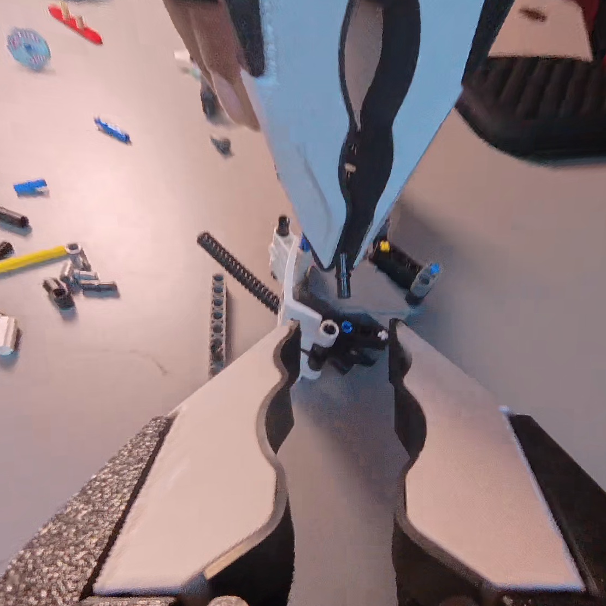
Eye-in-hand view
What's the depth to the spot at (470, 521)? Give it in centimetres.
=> roughly 6.5cm
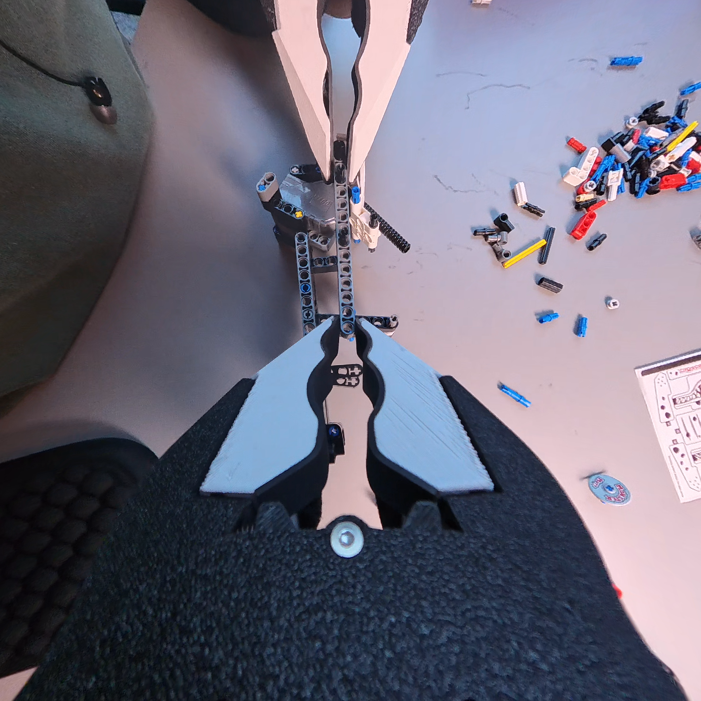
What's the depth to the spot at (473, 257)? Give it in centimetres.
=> roughly 23.6cm
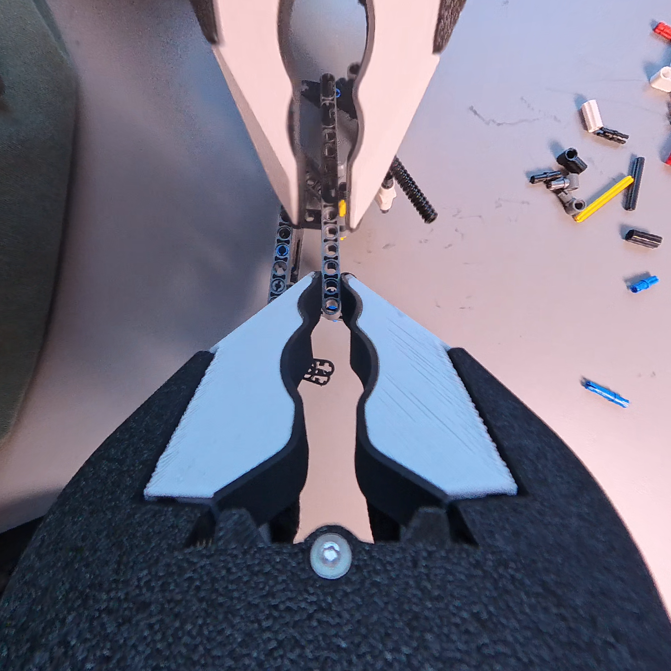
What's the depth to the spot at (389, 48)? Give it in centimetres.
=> roughly 10.9cm
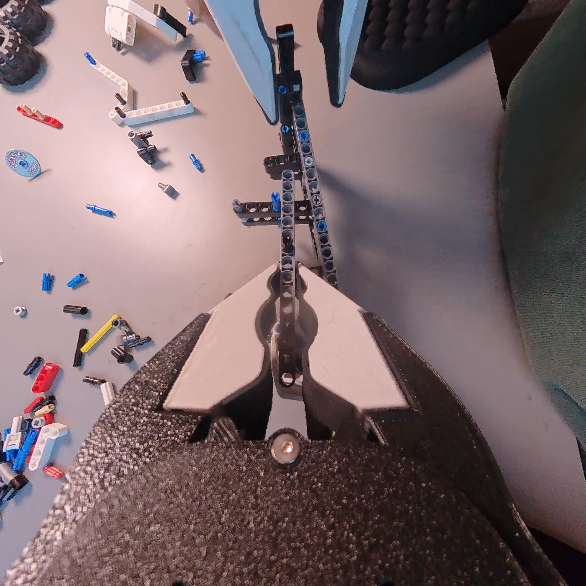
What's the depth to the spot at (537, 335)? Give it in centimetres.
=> roughly 15.6cm
